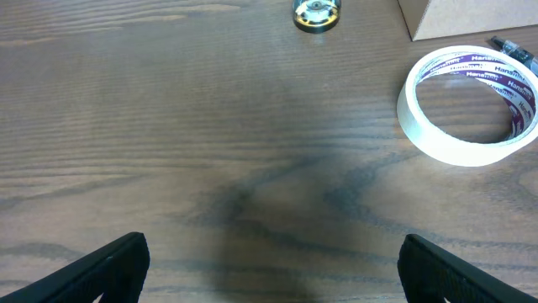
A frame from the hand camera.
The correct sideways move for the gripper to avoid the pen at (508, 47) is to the left.
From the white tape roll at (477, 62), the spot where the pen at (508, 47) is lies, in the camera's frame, 36 mm right, 17 mm up and 13 mm forward.
